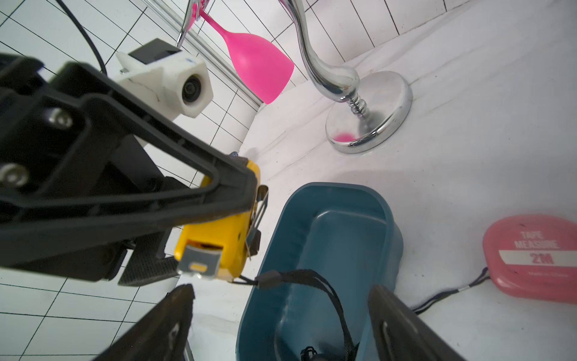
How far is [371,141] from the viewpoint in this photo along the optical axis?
0.323 metres

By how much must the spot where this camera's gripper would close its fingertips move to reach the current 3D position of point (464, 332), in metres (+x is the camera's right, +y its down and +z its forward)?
(0.158, 0.071, 0.078)

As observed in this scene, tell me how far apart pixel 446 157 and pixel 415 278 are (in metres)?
0.139

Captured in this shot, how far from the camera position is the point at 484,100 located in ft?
0.791

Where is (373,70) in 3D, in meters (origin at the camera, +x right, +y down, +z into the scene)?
(0.191, -0.210, 0.415)

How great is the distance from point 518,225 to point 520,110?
0.129 metres

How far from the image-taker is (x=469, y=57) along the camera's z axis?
0.913ft

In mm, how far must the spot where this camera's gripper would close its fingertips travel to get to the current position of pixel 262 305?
227

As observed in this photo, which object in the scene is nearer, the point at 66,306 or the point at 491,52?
the point at 491,52

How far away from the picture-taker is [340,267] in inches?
10.83

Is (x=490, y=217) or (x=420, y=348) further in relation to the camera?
(x=490, y=217)

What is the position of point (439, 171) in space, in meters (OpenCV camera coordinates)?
(0.191, -0.011, 0.242)

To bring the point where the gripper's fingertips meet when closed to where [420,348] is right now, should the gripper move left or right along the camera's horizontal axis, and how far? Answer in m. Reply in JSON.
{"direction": "right", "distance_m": 0.044}

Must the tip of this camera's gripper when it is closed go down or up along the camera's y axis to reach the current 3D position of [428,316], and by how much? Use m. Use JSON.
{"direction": "down", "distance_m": 0.071}

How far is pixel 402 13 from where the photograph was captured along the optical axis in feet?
1.256

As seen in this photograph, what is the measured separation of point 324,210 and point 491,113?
228mm

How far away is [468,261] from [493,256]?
0.027 meters

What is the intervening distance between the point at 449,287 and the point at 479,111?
193 mm

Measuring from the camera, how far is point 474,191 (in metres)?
0.211

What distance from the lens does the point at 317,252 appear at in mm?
312

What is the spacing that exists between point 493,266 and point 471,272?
26 mm

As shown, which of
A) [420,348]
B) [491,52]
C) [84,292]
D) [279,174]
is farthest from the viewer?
[84,292]

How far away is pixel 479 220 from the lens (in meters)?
0.198

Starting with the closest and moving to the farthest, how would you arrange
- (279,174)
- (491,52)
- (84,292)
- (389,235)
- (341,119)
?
(389,235)
(491,52)
(341,119)
(279,174)
(84,292)

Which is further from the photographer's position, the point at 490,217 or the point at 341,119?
the point at 341,119

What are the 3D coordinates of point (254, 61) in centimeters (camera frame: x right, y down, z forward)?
(-4.3, -18.6, 33.8)

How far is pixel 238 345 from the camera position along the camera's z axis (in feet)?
0.852
